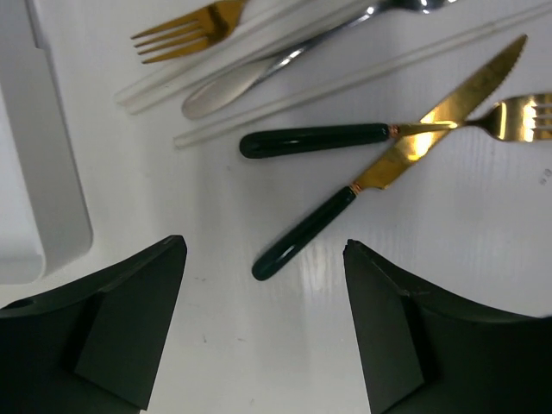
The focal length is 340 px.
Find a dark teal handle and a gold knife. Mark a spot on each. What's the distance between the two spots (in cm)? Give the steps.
Dark teal handle: pixel (291, 243), depth ≈ 20.6 cm
Gold knife: pixel (409, 150), depth ≈ 18.9 cm
Gap across the image ≈ 8.4 cm
Depth gap = 20.6 - 18.9 = 1.7 cm
Straight-line distance = sqrt(gap across the image^2 + depth gap^2) = sqrt(8.4^2 + 1.7^2) = 8.6 cm
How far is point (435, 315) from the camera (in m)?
0.07
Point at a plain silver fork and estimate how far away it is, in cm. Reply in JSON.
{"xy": [233, 84], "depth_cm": 19.4}
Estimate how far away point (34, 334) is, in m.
0.06
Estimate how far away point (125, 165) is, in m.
0.21
